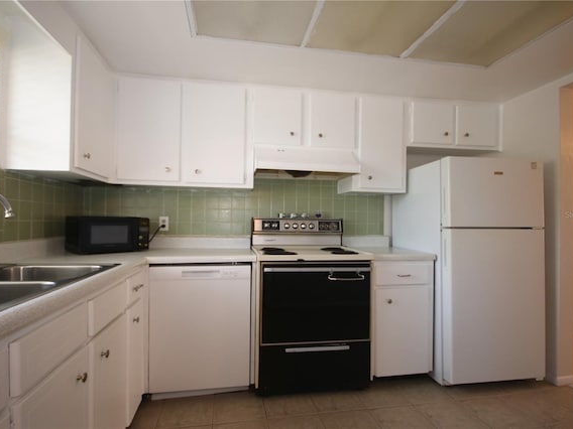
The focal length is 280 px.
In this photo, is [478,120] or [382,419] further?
[478,120]

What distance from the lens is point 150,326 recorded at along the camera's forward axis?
1689mm

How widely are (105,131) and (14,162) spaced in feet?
1.74

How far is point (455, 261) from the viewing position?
191 cm

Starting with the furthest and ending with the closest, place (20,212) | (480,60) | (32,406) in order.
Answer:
(480,60) > (20,212) > (32,406)

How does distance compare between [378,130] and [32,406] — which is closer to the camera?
[32,406]

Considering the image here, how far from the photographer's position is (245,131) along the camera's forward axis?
2.08m

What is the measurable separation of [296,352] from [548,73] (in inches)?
102

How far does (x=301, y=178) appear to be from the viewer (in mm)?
2470

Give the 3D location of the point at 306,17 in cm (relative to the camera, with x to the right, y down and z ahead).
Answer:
(10, -101, 143)

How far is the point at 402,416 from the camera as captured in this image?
66.1 inches

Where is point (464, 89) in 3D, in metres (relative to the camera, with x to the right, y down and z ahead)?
(1.39, -0.98, 2.22)

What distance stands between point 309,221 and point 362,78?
3.79ft

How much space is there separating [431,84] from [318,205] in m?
1.27

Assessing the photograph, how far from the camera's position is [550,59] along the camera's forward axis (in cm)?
183

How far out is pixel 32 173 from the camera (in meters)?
1.52

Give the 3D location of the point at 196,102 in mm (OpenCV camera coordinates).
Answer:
(-660, -819, 2004)

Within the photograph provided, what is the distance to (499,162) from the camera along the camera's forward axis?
198cm

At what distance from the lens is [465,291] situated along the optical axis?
6.30ft

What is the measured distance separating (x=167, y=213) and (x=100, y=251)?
0.59 meters

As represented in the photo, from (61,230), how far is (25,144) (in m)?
0.70

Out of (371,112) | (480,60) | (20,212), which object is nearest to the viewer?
(20,212)

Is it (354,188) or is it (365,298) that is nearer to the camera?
(365,298)
